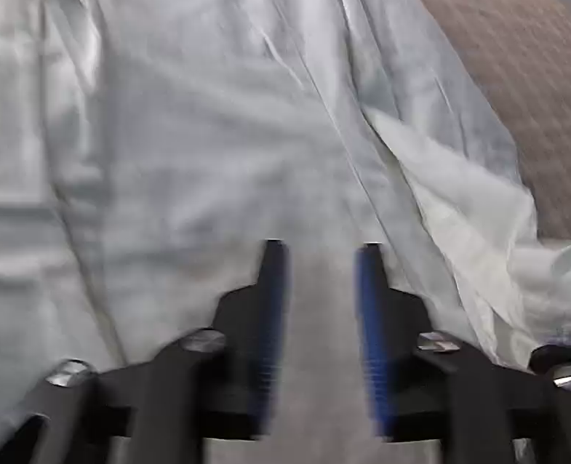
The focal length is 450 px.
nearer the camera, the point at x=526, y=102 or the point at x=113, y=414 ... The point at x=113, y=414
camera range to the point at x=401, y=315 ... 3.7 inches
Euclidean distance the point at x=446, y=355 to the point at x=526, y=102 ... 14.1 inches
